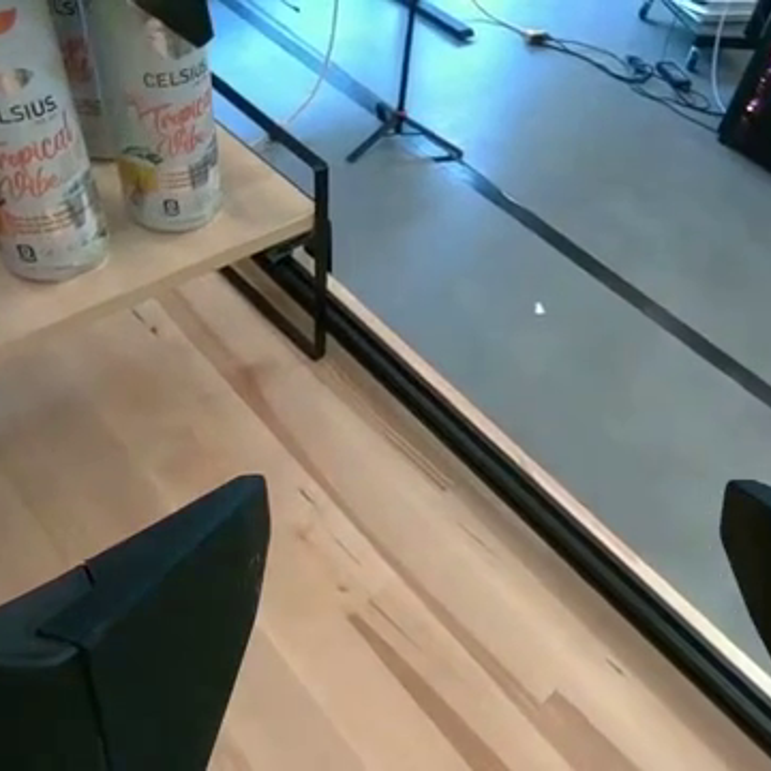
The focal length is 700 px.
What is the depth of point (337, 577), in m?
0.45
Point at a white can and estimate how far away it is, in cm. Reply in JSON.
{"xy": [150, 65], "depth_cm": 34.9}
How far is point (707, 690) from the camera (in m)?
0.44
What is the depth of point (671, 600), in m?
0.47
